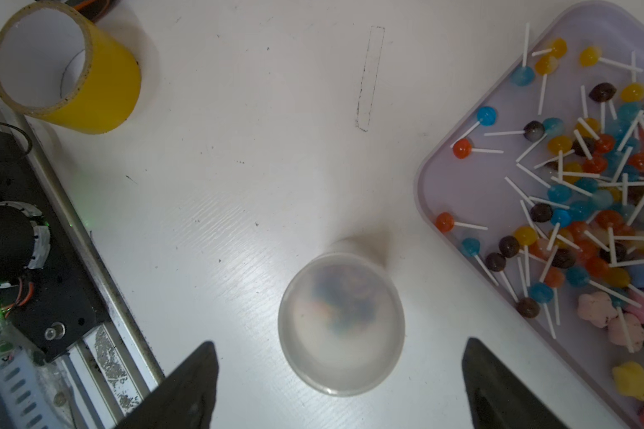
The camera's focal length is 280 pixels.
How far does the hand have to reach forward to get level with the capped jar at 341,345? 18 mm.
